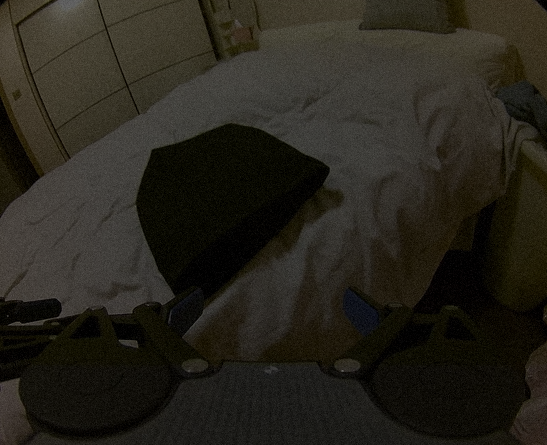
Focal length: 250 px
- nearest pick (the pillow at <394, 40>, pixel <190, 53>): the pillow at <394, 40>
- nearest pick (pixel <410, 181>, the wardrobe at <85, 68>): pixel <410, 181>
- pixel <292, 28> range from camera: 44.3 in
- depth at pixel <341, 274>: 10.3 in
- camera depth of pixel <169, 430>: 1.3 in
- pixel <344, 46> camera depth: 30.4 in
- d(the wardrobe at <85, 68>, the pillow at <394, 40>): 86.9 in
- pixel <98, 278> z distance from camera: 12.0 in
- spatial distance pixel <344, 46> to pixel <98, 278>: 40.3 in
